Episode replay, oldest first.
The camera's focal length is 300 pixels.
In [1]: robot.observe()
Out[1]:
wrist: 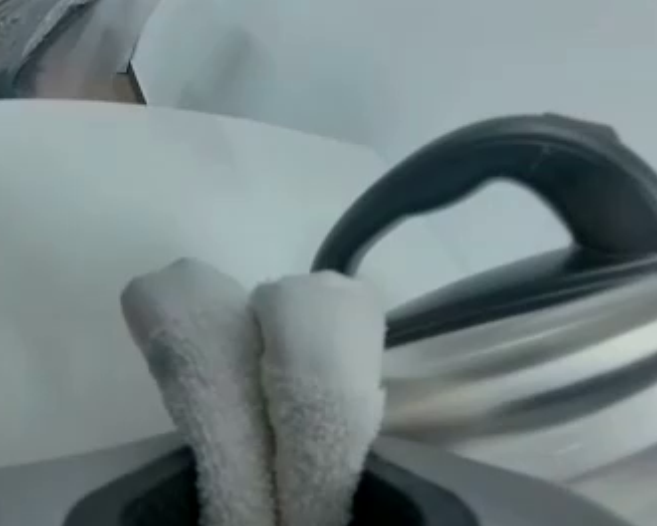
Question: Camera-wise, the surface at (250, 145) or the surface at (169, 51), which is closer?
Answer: surface at (250, 145)

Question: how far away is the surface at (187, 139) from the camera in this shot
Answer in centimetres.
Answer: 26.1

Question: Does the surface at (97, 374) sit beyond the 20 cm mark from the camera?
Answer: nope

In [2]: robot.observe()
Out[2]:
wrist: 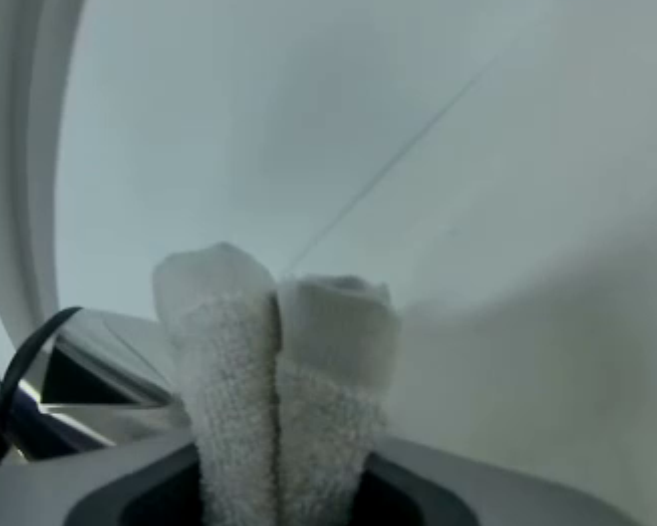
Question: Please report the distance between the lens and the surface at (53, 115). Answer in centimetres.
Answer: 39.1

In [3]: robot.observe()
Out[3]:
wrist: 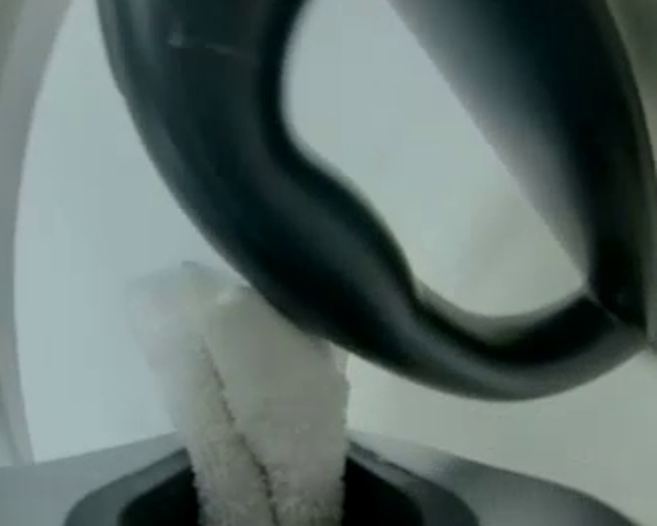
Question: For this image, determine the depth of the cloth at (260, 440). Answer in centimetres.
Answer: 6.9

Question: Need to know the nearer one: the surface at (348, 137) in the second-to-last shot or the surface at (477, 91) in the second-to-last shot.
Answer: surface at (477, 91) in the second-to-last shot

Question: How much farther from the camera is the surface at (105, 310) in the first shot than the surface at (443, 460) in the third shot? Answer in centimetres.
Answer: 7.1

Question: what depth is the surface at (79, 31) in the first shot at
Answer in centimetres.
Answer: 38.6

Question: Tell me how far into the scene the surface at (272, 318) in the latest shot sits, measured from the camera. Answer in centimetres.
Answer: 8.0

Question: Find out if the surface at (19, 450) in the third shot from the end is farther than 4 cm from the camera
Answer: yep

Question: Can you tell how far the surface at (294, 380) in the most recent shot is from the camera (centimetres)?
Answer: 7.5

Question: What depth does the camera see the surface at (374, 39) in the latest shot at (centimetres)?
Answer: 35.8

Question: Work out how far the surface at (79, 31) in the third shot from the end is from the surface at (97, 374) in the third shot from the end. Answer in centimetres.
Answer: 68.3

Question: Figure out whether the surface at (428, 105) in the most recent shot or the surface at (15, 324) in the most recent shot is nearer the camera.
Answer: surface at (428, 105) in the most recent shot

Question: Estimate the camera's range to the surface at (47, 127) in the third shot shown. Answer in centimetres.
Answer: 33.5

